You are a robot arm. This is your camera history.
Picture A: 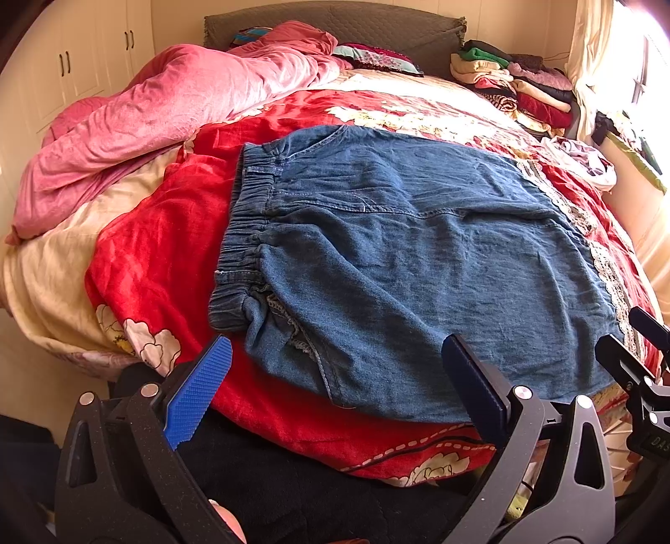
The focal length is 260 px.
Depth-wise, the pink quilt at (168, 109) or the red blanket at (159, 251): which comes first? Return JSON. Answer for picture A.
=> {"value": "red blanket"}
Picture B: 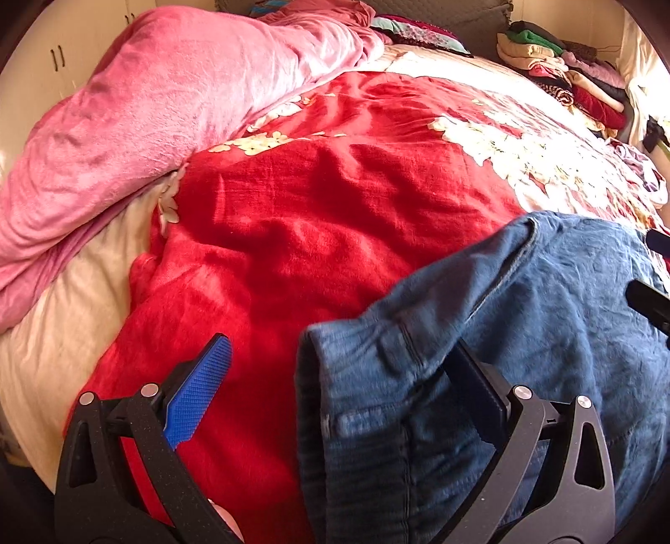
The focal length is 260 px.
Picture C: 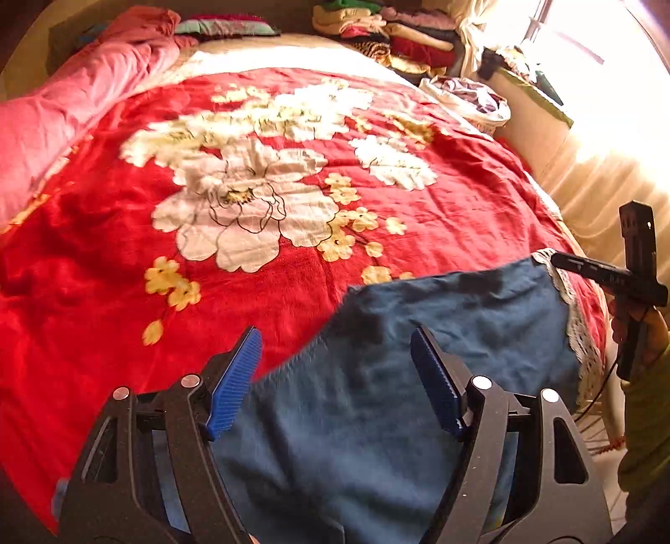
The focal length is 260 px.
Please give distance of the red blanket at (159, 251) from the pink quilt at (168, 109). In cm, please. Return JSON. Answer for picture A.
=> {"value_cm": 30}
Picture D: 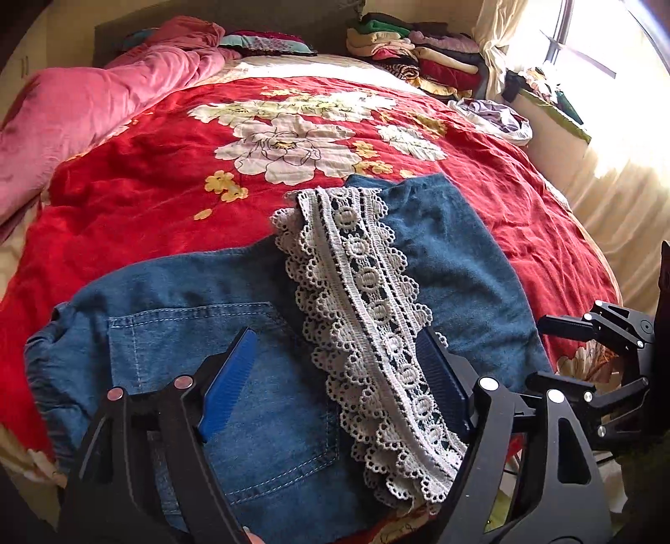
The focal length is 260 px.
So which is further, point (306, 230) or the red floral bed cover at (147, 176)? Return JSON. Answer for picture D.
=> {"value": "red floral bed cover at (147, 176)"}
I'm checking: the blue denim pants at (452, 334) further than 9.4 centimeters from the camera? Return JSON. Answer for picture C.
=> {"value": true}
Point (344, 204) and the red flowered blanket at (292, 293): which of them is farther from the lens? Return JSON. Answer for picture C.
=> {"value": "point (344, 204)"}
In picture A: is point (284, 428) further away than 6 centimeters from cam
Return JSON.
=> {"value": true}
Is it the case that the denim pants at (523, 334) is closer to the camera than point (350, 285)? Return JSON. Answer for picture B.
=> {"value": true}
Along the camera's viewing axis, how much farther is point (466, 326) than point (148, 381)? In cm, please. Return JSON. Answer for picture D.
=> {"value_cm": 6}
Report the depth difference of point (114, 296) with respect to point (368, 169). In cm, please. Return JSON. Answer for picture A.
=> {"value_cm": -10}
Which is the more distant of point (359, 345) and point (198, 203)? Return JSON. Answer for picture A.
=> {"value": "point (198, 203)"}
